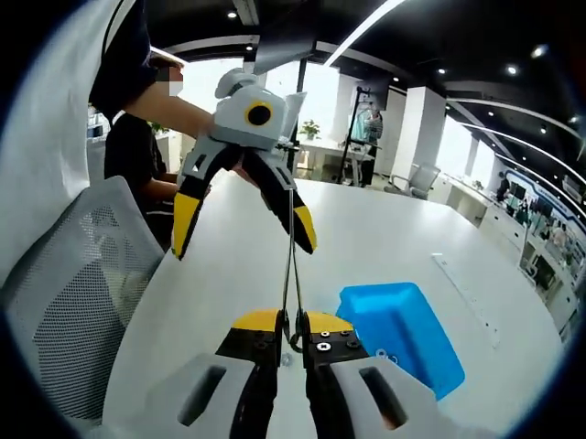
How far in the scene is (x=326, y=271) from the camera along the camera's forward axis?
0.31m

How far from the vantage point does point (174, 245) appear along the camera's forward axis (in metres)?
0.13

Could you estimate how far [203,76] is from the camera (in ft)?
10.23

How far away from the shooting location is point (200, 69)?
3.02m

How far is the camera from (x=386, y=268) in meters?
0.34

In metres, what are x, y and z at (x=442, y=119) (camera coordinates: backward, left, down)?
(-2.871, -3.308, -2.327)

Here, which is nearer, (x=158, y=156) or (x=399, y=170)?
(x=158, y=156)

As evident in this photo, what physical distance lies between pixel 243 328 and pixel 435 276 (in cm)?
40.9

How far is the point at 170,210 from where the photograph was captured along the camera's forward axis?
740mm

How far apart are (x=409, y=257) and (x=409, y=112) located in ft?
14.70

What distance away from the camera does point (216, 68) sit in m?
3.09

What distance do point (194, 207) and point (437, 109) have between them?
4.78 m

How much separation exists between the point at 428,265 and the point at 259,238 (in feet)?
1.24

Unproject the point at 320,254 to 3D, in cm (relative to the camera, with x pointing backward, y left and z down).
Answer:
(-35.0, -5.0, 5.6)

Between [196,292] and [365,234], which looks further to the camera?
[365,234]

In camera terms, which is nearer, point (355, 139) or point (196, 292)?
point (196, 292)

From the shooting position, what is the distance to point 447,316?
0.744 ft
